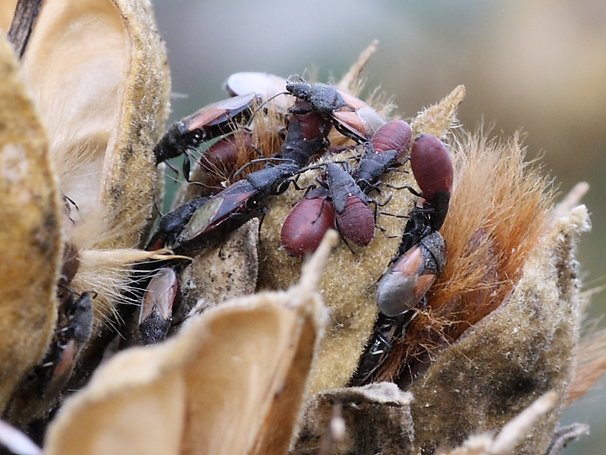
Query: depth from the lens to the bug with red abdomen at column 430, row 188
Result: 4.9cm
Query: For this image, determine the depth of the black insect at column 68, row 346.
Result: 4.4cm
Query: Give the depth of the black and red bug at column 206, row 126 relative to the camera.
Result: 5.5cm
